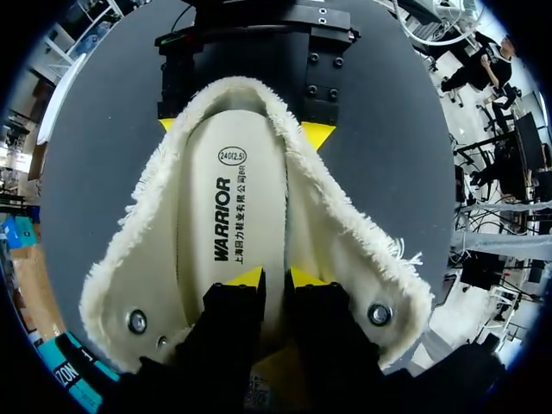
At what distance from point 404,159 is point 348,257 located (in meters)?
0.126

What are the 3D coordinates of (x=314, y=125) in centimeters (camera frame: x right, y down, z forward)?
(2.1, -4.4, 9.6)

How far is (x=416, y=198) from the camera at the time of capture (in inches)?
5.36

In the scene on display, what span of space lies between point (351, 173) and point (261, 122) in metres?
0.078

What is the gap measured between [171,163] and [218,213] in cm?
3.9

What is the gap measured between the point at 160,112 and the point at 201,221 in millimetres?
81

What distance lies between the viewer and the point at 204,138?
0.100 m

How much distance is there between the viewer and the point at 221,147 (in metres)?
0.102

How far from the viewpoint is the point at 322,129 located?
0.323 feet

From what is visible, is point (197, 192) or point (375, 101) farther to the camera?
point (375, 101)

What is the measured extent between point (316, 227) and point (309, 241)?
0.42 inches

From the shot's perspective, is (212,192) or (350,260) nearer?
(350,260)

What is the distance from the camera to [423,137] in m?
0.140

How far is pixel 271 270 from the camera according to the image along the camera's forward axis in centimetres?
10.0

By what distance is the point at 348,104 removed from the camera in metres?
0.136

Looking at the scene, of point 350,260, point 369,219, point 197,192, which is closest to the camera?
point 350,260

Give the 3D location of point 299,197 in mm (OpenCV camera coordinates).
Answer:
(12, -3, 96)

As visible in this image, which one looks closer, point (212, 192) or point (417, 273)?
point (212, 192)

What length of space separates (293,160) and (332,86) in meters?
0.050

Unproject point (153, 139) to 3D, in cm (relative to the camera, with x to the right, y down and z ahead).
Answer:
(-10.8, -5.6, 12.6)

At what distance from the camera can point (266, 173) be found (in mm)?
103

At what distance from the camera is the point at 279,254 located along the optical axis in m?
0.102

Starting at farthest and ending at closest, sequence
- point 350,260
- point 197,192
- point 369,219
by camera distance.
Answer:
point 369,219
point 197,192
point 350,260
